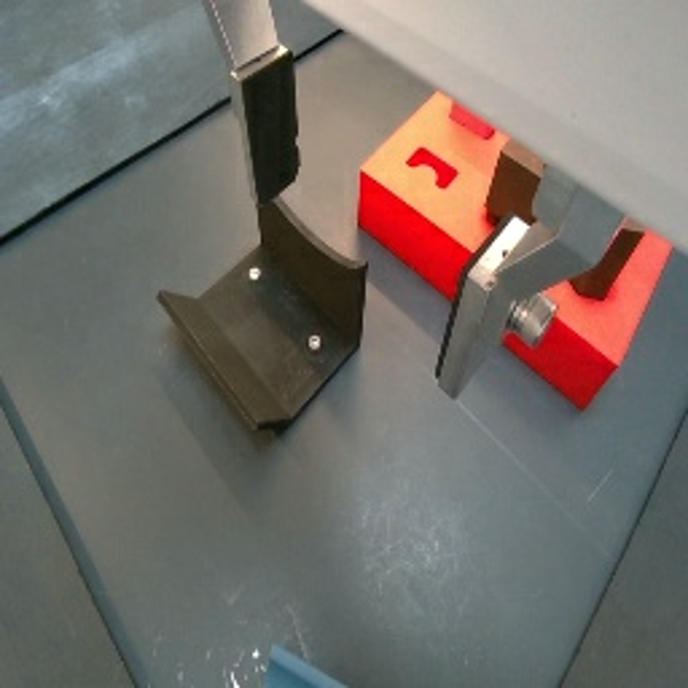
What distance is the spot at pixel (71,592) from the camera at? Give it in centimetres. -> 24.6 centimetres
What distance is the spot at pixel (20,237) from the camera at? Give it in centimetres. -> 39.1 centimetres
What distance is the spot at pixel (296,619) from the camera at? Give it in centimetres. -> 25.7 centimetres
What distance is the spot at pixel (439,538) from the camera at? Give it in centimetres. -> 27.9 centimetres
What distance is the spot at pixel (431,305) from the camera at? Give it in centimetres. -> 36.4 centimetres
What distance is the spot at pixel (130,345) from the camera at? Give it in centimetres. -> 34.1 centimetres
